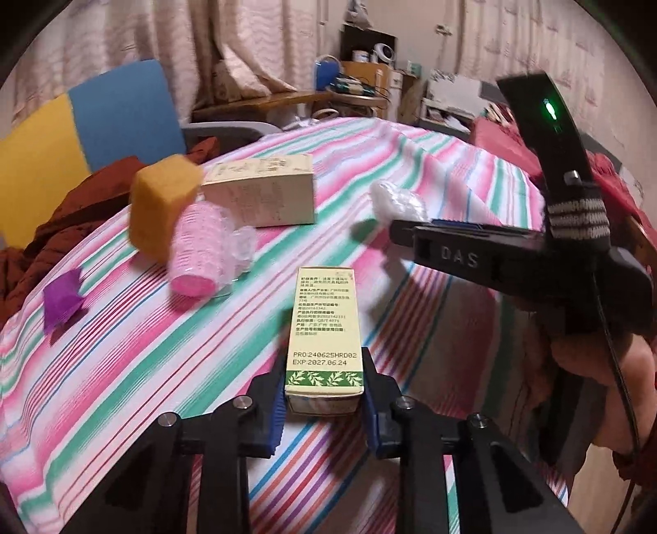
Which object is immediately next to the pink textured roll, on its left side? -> The orange sponge-like block
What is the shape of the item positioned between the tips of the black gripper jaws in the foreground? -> It is a narrow rectangular box.
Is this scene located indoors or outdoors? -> Indoors
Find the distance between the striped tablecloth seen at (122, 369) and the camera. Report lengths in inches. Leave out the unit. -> 4.6
